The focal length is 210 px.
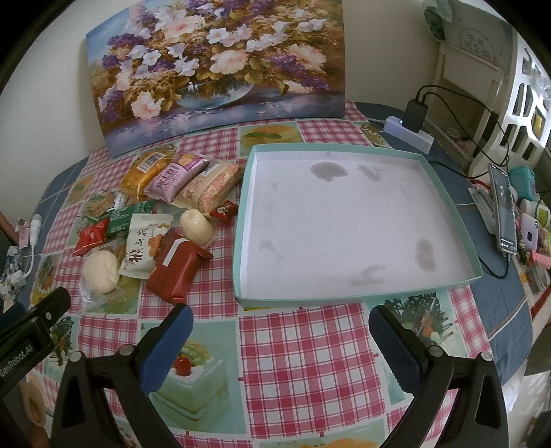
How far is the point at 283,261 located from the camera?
0.222 metres

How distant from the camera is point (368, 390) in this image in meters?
0.146

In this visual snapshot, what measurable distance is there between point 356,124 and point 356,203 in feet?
0.828

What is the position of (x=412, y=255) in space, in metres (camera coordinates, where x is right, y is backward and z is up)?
(0.160, -0.217, -0.015)

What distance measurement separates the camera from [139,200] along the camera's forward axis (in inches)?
11.46

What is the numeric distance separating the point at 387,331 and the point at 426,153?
43.5cm

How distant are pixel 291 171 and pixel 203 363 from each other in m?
0.269

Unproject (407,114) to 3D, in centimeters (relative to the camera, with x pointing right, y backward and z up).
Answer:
(26.3, -31.6, 26.3)

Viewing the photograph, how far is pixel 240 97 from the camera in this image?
1.166ft

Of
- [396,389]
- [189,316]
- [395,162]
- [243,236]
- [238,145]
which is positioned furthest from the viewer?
[238,145]

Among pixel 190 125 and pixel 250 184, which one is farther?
pixel 190 125

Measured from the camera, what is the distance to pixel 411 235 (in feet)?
0.760

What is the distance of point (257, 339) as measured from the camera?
0.596 feet

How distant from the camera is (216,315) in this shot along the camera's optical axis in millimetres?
195

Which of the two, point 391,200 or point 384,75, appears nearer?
point 391,200

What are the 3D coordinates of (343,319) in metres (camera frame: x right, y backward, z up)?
(0.063, -0.188, -0.074)

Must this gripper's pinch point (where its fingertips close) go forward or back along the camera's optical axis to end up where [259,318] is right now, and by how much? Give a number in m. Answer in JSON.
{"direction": "forward", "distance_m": 0.064}

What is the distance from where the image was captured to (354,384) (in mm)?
151

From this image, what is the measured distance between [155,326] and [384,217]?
0.302 m

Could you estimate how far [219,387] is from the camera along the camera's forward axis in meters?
0.155

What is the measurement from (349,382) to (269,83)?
19.43 inches

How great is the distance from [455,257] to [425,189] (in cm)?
12.3

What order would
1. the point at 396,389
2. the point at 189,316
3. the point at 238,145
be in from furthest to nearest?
the point at 238,145 → the point at 396,389 → the point at 189,316

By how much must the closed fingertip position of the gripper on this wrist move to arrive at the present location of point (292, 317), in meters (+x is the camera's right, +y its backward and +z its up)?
(0.012, -0.063, -0.035)

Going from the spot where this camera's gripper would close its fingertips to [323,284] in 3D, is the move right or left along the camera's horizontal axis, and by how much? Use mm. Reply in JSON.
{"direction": "right", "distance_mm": 44}

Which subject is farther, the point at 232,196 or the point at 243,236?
the point at 232,196

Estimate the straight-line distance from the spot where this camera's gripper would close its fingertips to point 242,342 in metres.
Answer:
0.084
